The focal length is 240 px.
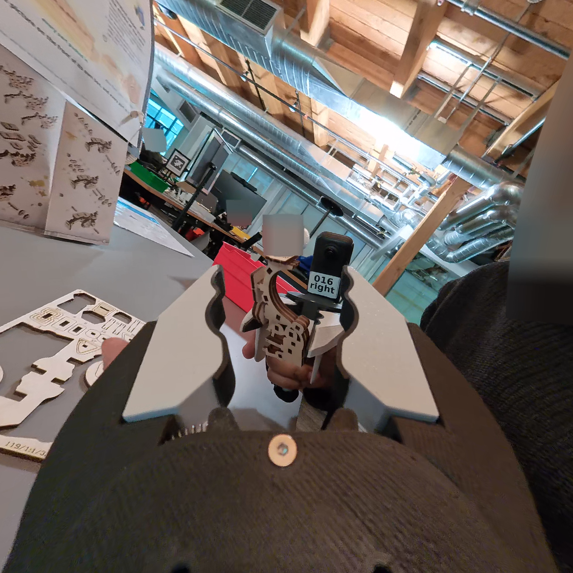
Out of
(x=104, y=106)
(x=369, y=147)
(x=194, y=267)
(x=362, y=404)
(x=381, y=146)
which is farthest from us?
(x=369, y=147)

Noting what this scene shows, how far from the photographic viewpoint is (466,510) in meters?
0.04

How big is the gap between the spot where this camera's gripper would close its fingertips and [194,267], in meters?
0.52

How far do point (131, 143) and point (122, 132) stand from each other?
25mm

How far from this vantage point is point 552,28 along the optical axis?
1789mm

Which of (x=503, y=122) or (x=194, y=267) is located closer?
(x=194, y=267)

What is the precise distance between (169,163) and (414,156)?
3112 millimetres

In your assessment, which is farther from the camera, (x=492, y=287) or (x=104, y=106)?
(x=104, y=106)

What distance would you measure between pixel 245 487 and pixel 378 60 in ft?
13.14

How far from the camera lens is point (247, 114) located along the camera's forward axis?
4888 millimetres

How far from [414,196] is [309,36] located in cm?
228.2

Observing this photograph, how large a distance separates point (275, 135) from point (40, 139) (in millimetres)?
5518

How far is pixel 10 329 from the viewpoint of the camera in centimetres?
16.9

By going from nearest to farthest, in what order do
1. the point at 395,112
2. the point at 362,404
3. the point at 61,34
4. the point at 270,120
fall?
1. the point at 362,404
2. the point at 61,34
3. the point at 395,112
4. the point at 270,120

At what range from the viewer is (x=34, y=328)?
0.18 meters

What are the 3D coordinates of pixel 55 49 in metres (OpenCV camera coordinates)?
(-0.265, -0.271, 0.275)

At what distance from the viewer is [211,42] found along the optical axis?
13.646ft

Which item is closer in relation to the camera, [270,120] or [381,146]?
[381,146]

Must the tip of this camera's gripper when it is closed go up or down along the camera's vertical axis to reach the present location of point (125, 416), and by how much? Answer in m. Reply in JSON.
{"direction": "down", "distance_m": 0.047}

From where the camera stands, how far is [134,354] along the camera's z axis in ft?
0.25

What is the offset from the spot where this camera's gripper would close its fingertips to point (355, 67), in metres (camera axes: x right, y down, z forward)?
(0.849, -2.668, 2.789)

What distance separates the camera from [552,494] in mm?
155

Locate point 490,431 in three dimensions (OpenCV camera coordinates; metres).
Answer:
(0.049, 0.035, 0.058)

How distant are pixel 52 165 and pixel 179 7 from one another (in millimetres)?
4350

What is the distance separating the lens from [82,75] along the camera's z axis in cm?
30.9

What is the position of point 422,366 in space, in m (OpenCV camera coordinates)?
(0.041, 0.024, 0.072)

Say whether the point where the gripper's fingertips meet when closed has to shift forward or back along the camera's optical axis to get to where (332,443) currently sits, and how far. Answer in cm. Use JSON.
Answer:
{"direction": "back", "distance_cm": 10.1}
